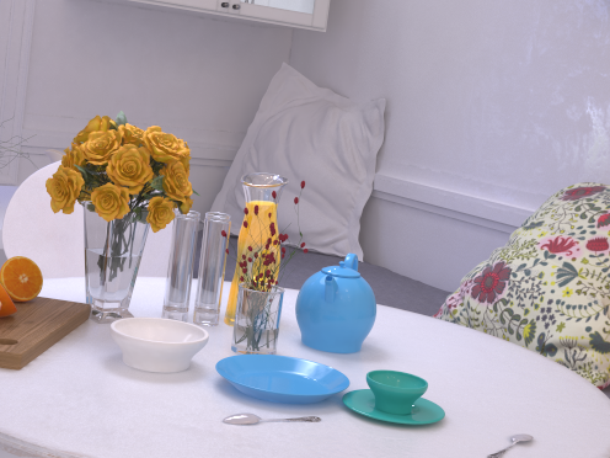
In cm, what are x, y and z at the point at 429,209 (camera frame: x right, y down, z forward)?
(40, -6, 353)

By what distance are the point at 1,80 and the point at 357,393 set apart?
2393mm

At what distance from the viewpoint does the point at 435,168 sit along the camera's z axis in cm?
352

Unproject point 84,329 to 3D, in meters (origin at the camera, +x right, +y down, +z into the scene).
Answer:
(-0.36, 0.16, 1.78)

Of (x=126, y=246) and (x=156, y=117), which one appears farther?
(x=156, y=117)

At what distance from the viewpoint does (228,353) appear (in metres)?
1.74

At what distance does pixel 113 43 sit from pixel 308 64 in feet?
2.47

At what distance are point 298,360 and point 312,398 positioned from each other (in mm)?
168

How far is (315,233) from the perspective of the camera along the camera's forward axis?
3732mm

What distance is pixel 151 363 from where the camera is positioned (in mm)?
1586

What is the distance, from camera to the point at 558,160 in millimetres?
3099

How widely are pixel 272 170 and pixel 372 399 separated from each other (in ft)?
7.64

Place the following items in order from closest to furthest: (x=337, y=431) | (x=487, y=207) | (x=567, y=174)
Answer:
(x=337, y=431) < (x=567, y=174) < (x=487, y=207)

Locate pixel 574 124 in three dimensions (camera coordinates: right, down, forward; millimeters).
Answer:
(759, -292, 3053)

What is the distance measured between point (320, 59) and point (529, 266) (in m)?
1.71

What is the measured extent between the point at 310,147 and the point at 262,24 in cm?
47

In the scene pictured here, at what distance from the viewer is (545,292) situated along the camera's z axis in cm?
250

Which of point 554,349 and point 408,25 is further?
point 408,25

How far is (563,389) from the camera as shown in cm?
180

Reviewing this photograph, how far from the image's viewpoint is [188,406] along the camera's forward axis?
4.78 ft

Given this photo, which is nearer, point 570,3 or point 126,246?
point 126,246

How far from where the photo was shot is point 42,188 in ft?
8.16

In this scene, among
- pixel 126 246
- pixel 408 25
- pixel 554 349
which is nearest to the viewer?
pixel 126 246
